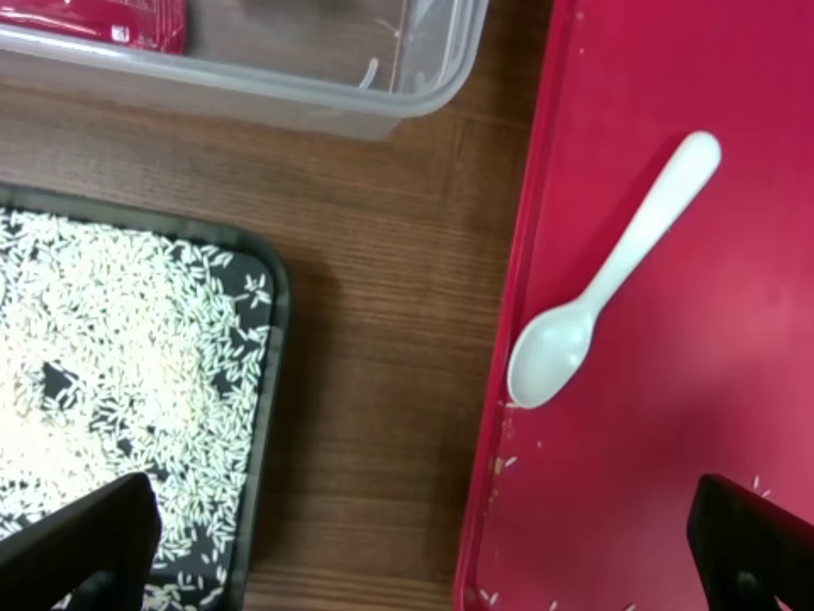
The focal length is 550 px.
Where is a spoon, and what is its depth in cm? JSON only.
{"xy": [557, 336], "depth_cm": 26.0}
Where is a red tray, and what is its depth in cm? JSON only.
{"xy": [769, 375], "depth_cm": 29.2}
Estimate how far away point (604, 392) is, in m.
0.28
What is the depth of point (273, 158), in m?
0.24
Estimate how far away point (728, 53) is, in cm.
27.0
